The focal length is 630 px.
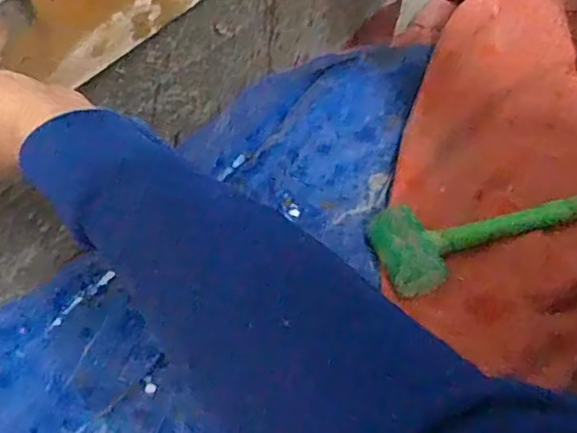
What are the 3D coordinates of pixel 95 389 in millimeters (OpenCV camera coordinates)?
(-199, 178, 643)

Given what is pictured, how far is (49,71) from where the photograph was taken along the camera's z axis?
48.0 cm

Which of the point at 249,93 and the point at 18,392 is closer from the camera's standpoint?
the point at 18,392

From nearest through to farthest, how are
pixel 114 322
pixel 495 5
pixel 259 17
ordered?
pixel 114 322 → pixel 259 17 → pixel 495 5

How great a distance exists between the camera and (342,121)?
85.3 cm

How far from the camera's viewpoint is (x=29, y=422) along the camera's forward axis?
24.25 inches

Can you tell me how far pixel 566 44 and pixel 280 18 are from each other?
0.47 metres

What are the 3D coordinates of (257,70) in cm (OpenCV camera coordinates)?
(-3.9, -18.3, 78.1)

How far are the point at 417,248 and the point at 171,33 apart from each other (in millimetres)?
356

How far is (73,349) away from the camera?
25.88 inches

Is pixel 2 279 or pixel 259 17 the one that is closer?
pixel 2 279

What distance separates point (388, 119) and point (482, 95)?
14.5cm

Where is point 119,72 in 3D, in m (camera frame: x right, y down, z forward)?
(-0.161, -0.138, 0.587)

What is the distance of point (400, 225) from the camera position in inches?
28.66

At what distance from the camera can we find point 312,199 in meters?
0.80

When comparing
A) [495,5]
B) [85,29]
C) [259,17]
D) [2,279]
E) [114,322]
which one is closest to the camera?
[85,29]

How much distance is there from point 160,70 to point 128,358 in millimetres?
302

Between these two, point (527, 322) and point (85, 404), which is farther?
point (527, 322)

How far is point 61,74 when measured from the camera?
1.612ft

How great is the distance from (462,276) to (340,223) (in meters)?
0.16

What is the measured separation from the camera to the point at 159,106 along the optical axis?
0.66 m

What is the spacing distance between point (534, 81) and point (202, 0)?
55.7 cm

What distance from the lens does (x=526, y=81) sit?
3.069 ft
